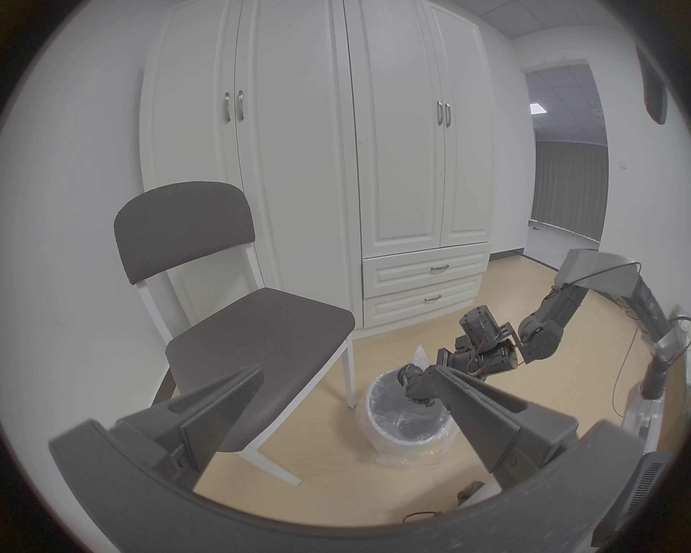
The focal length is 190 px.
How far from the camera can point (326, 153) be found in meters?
0.56

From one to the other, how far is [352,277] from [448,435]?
0.63 meters

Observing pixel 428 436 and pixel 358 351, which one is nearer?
pixel 428 436

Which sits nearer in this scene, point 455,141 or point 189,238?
point 189,238

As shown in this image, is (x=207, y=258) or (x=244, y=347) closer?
(x=244, y=347)

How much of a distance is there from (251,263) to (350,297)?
43.6 centimetres

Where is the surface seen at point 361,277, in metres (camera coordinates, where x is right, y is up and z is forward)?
(0.069, 0.000, 0.792)

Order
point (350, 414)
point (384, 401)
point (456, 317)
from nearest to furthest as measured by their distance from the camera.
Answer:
point (384, 401) → point (350, 414) → point (456, 317)

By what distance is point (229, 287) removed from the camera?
2.172 feet

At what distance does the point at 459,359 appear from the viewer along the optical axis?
0.27 meters

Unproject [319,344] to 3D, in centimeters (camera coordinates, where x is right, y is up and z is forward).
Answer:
(-5.1, -13.3, 35.8)

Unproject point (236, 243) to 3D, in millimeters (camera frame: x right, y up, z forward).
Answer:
(-327, 105, 514)

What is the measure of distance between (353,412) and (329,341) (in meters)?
0.44

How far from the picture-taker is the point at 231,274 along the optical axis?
2.110 ft

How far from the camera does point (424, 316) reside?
1.01 metres

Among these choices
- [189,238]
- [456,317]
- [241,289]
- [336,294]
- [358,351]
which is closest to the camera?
[189,238]

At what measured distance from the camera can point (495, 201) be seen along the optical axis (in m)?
0.80

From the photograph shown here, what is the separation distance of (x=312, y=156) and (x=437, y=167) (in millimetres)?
514

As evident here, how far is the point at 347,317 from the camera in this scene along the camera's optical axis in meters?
0.43

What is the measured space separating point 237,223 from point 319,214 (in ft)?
0.91

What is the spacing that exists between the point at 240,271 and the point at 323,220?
365 millimetres

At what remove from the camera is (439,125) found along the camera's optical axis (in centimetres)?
58.9

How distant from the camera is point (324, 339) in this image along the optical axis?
369 millimetres
